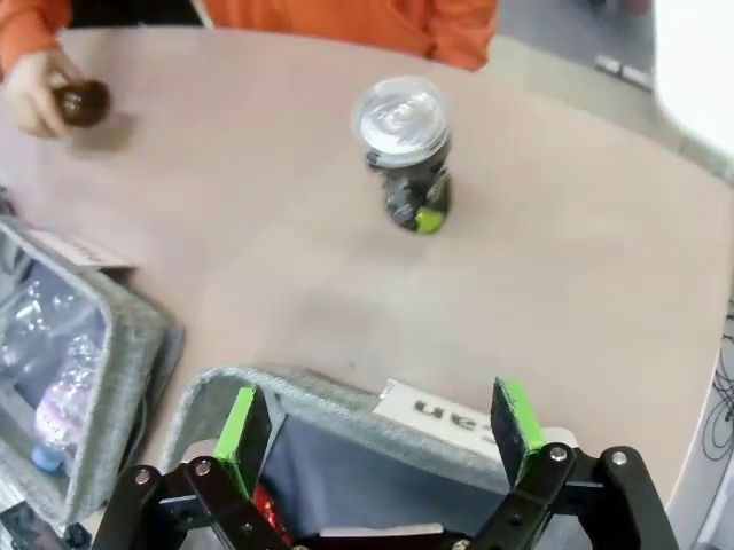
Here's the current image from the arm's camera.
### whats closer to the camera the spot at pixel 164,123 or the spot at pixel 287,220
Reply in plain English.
The spot at pixel 287,220 is closest.

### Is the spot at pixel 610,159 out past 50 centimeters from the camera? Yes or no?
No.

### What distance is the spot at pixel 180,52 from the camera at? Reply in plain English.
It's roughly 44.3 centimeters from the lens.

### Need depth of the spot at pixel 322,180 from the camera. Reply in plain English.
It's roughly 36.0 centimeters from the lens.

